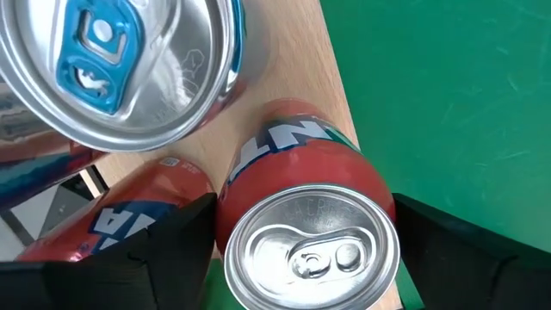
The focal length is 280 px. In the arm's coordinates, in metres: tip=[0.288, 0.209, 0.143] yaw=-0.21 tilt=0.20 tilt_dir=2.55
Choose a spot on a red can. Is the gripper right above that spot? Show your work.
Red can: pixel (311, 245)
Spot straight below the gripper: (303, 206)
Offset right in the picture ≈ 0.005 m
Offset up in the picture ≈ -0.001 m
Picture right, in the arm's axes = (cos(yaw), sin(yaw)) = (cos(-0.21), sin(-0.21)) = (0.978, -0.208)
Picture up, in the arm's axes = (-sin(yaw), cos(yaw)) = (0.208, 0.978)
Move = offset right × picture right + offset up × picture up = 0.005 × (0.978, -0.208) + (-0.001) × (0.208, 0.978) = (0.005, -0.002) m
Target = tip + move = (0.288, 0.209) + (0.005, -0.002) = (0.293, 0.207) m
Distance to move = √(0.005² + (-0.002)²) = 0.005 m
Lined up (within 0.02 m)? 0.005 < 0.02, so yes
